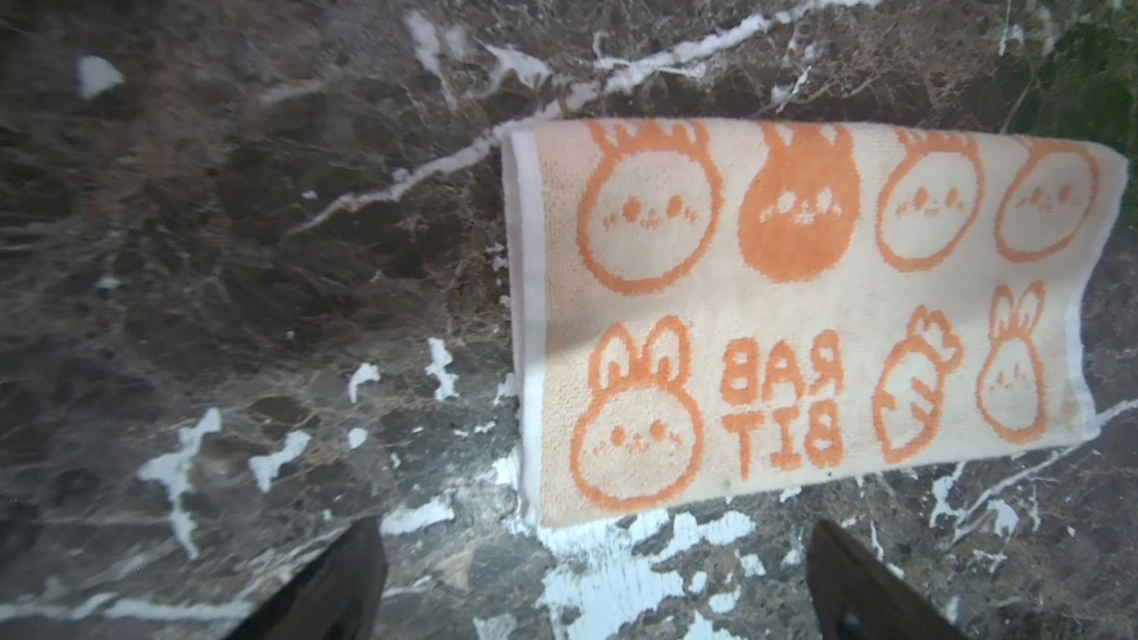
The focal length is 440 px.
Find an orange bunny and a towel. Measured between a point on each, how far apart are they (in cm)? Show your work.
Orange bunny: at (1010, 377), depth ≈ 19.8 cm
Towel: at (797, 301), depth ≈ 16.7 cm
Offset in the image plane ≈ 11.6 cm
Depth offset = 19.8 − 16.7 = 3.1 cm
Distance = √(offset in the image plane² + depth offset²) = √(11.6² + 3.1²) = 12.0 cm
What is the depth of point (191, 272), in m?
0.128
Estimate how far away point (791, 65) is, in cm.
16.7
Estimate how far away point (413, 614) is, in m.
0.159
